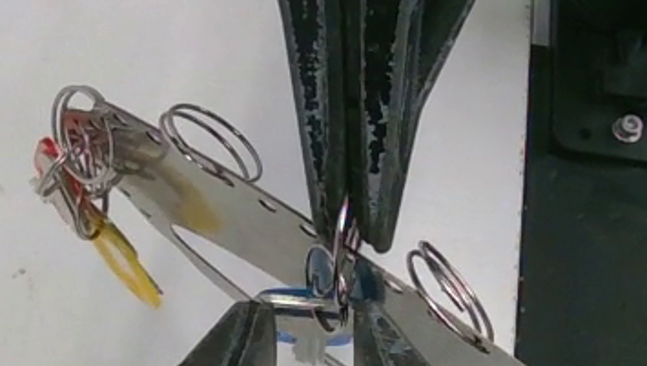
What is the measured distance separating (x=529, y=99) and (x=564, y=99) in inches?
0.65

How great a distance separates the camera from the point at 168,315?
0.33 meters

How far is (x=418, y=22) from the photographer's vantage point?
140mm

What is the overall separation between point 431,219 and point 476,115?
6.1 cm

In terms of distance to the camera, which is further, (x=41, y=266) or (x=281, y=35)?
(x=281, y=35)

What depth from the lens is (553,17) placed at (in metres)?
0.41

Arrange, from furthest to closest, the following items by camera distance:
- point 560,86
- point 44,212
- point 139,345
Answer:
point 560,86 → point 44,212 → point 139,345

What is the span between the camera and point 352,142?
128 millimetres

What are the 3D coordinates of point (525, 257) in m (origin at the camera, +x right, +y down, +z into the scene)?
(0.090, 0.034, 0.353)

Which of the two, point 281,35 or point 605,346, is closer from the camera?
point 605,346

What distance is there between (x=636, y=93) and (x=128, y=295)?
254 millimetres

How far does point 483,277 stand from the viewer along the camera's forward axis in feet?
1.14

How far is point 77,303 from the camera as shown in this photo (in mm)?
332

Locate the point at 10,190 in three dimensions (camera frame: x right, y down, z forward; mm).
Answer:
(-140, 3, 353)

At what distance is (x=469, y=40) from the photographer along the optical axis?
0.40 metres

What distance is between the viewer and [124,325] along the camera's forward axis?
32.9 cm

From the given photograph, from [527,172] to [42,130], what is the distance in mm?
226

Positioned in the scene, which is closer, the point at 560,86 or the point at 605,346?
the point at 605,346

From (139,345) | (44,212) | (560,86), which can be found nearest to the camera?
(139,345)

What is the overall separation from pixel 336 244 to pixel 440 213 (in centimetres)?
22.7

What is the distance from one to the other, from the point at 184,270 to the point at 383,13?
24.3 centimetres

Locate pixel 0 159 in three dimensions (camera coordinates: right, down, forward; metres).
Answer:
(-0.147, -0.011, 0.359)

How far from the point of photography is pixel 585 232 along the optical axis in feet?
1.18
